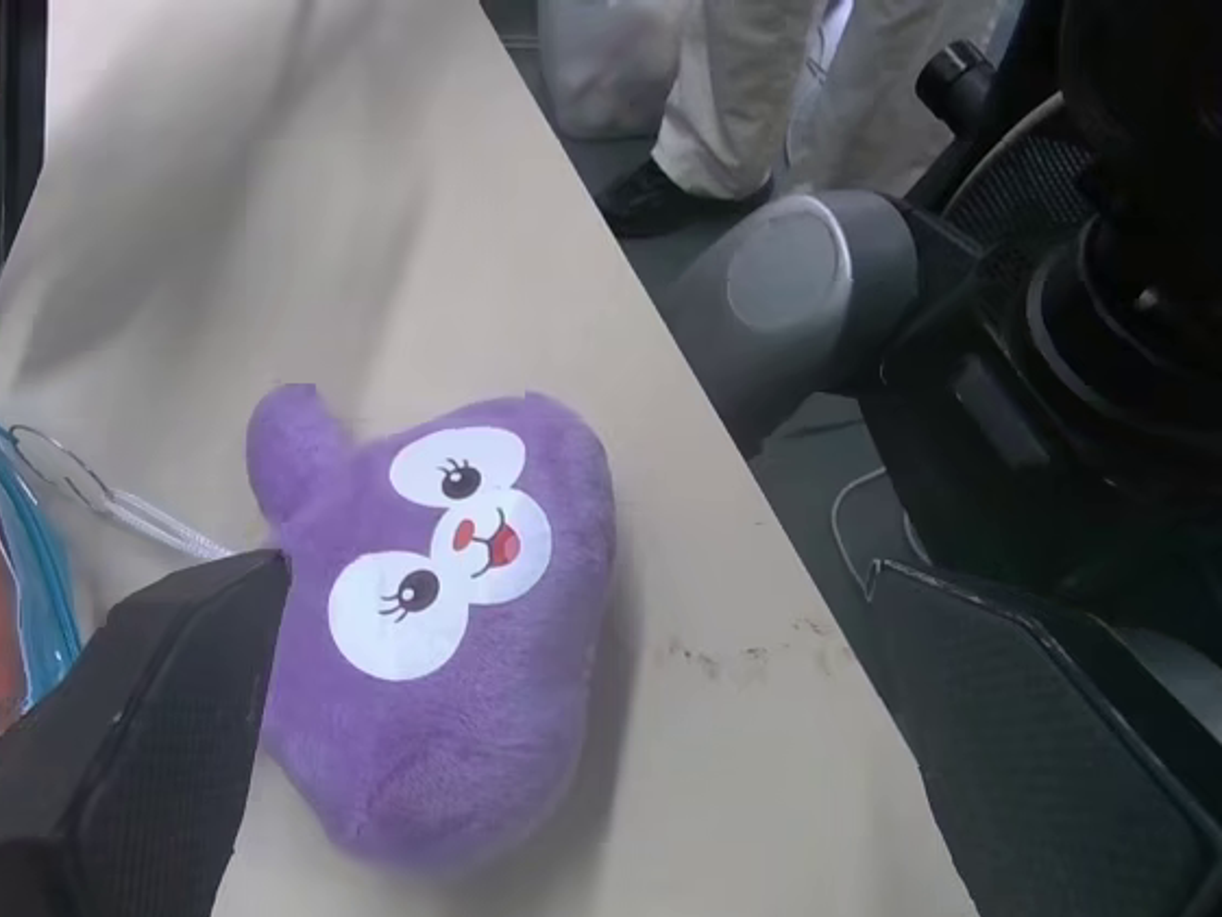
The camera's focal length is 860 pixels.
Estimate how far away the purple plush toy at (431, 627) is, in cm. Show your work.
Real span ≈ 9.0 cm
Edge pixels: (431, 423), (431, 870)
Span in the image = 870 - 423 = 447 px
Distance = focal length · real span / span in the image = 860 · 9.0 / 447 = 17.3 cm
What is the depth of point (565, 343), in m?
0.220
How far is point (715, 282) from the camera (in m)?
0.373
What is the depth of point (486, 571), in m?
0.164
